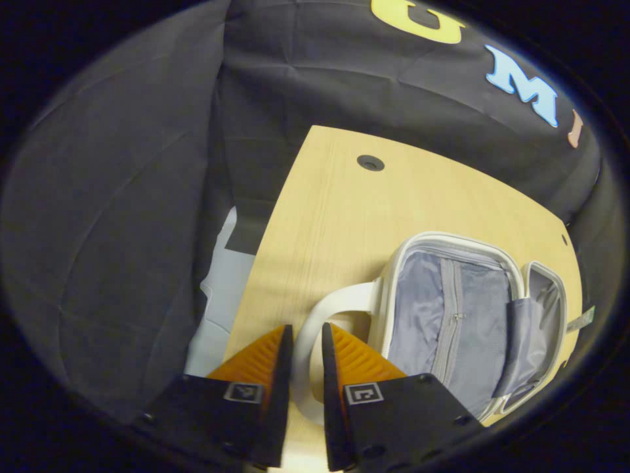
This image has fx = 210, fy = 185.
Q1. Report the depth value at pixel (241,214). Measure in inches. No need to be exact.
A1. 48 in

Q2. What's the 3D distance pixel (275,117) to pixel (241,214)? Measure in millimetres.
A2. 717 mm

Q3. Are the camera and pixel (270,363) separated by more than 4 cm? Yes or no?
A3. Yes

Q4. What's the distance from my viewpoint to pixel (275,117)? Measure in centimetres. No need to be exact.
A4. 71 cm

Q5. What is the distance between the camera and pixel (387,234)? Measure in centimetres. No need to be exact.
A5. 31 cm

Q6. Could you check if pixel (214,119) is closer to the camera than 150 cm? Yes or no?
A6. Yes

